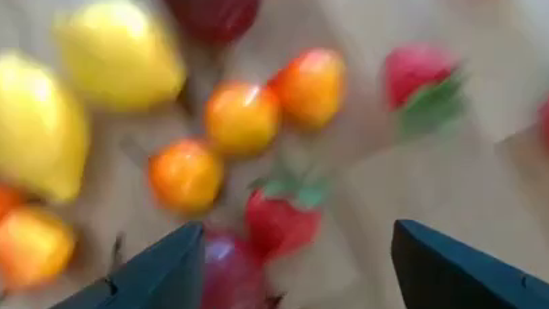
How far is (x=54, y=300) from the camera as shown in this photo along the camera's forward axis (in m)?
0.189

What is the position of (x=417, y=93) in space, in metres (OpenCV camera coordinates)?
(0.059, -0.025, 0.183)

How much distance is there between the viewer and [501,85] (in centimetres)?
21.2

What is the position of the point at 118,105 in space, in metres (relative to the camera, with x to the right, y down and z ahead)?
(-0.067, -0.021, 0.185)

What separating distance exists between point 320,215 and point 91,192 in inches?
4.13

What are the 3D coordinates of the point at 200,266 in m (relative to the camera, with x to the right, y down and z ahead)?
(-0.017, 0.025, 0.098)

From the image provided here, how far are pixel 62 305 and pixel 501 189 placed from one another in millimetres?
196

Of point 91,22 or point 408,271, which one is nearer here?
point 408,271

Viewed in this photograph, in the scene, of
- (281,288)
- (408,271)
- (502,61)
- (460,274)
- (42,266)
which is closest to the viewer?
(460,274)

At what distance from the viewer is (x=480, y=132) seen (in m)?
0.208

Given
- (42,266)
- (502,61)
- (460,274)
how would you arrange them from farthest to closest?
(502,61) > (42,266) > (460,274)

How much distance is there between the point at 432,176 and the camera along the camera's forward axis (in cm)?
20.4

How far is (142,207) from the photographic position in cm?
19.7

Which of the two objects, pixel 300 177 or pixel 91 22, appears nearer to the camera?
pixel 91 22

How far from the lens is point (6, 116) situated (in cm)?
16.5

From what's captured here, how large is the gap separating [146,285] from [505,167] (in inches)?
7.37

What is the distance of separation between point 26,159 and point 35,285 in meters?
0.060

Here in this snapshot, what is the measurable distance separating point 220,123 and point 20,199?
0.307ft

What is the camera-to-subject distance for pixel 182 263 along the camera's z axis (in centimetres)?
8.3

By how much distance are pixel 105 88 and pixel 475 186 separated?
169 mm

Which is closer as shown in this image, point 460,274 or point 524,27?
point 460,274

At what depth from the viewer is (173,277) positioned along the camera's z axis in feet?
0.255

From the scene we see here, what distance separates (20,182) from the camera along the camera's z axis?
17.6cm
